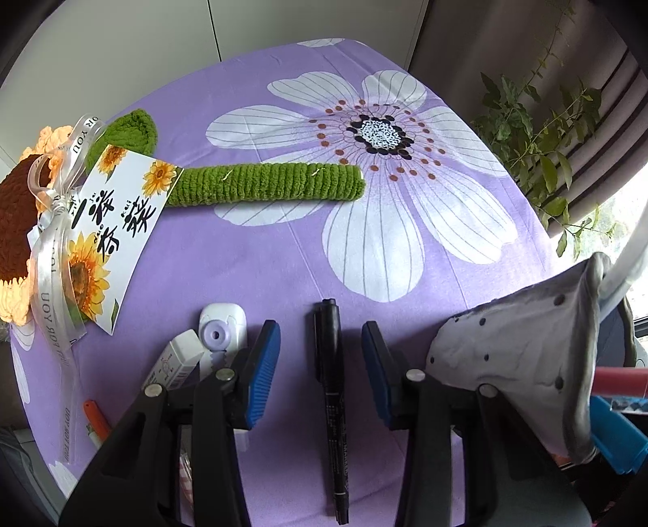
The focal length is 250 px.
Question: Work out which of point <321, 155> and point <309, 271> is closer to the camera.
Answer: point <309, 271>

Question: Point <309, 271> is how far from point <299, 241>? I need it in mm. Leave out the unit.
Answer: 19

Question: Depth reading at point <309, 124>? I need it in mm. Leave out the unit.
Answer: 176

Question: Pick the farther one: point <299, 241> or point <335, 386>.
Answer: point <299, 241>

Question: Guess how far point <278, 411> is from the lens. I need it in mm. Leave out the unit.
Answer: 114

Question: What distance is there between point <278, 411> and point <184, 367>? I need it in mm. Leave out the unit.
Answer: 54

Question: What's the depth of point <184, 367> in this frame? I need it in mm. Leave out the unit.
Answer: 99

